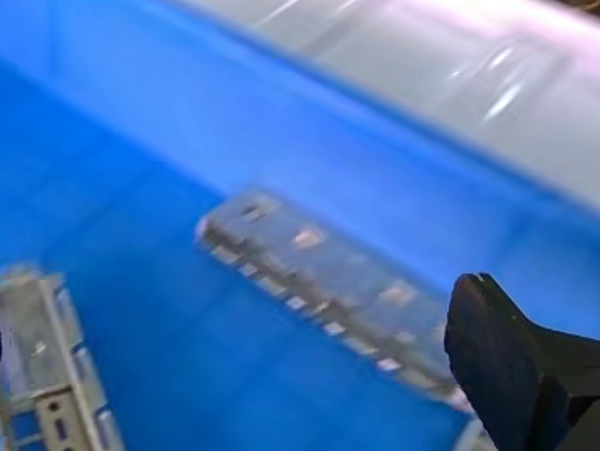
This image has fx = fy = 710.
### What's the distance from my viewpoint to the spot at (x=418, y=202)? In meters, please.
0.295m.

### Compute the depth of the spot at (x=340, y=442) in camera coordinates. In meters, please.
0.265m.

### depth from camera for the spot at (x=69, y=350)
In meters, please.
0.248m.

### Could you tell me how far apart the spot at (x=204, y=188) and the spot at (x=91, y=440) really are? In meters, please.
0.152m.

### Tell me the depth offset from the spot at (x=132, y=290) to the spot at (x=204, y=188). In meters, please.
0.051m.

